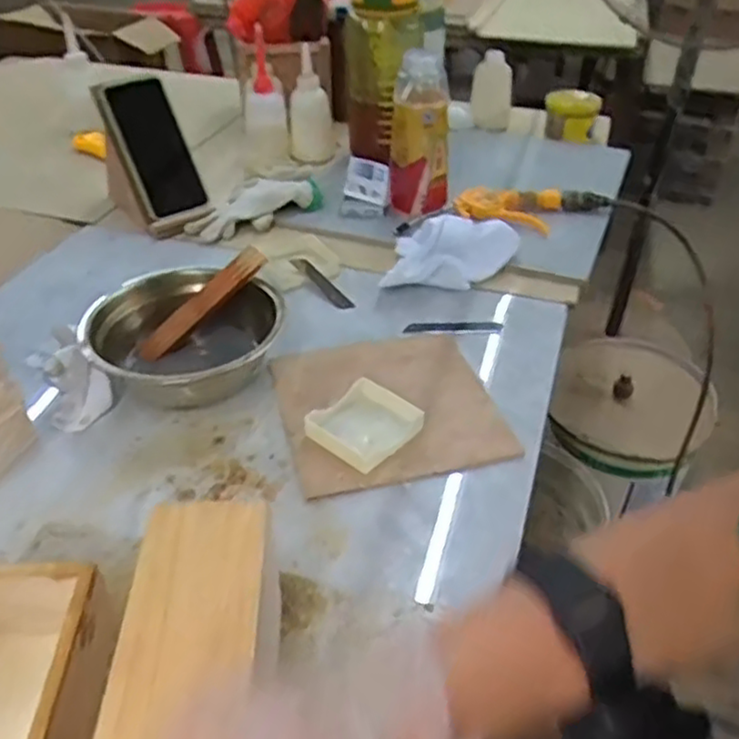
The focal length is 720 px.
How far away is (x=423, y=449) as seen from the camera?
1.932ft

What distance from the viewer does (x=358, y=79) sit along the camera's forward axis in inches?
41.31

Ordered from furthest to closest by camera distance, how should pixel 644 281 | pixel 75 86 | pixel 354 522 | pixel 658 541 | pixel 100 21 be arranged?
pixel 100 21, pixel 644 281, pixel 75 86, pixel 354 522, pixel 658 541

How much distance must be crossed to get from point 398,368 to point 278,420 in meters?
0.127

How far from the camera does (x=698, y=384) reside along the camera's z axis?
1.391m

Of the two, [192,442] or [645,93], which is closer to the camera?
[192,442]

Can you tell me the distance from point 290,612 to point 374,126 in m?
0.715

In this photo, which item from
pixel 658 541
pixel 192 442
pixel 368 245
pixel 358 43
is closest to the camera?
pixel 658 541

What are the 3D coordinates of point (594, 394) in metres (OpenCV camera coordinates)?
(0.436, 0.048, 1.395)

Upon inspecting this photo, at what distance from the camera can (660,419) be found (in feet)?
4.286

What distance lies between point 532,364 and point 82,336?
40.7 centimetres

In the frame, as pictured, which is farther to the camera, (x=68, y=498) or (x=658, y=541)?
(x=68, y=498)

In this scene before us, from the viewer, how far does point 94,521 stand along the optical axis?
0.532 metres

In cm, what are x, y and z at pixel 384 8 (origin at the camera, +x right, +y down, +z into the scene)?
(1.9, -45.5, 90.9)

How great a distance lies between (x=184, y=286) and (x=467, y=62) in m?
1.686

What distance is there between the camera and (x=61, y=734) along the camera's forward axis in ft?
1.143

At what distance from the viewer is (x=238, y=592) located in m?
0.353

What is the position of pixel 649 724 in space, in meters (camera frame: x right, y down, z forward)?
(0.108, 0.138, 0.279)

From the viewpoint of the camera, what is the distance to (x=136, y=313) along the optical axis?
0.659 meters

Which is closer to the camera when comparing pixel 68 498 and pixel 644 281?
pixel 68 498

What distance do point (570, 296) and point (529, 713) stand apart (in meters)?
0.583

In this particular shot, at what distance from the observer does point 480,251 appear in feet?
2.560

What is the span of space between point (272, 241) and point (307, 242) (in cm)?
5.1
